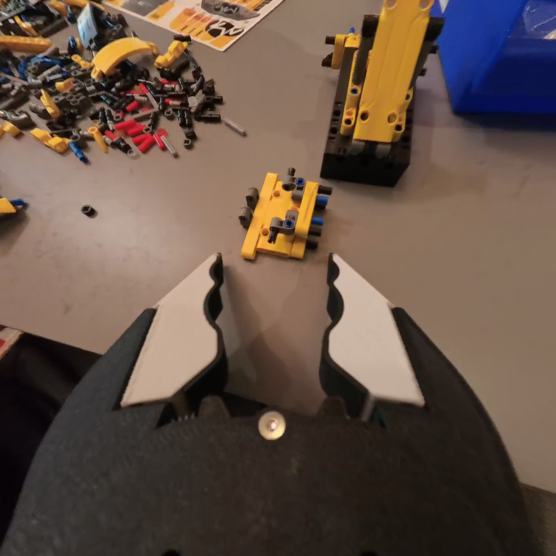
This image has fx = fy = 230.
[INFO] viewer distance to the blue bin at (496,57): 14.8 cm
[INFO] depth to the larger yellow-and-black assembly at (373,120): 14.1 cm
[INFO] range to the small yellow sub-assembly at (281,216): 15.9 cm
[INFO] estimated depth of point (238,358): 13.8 cm
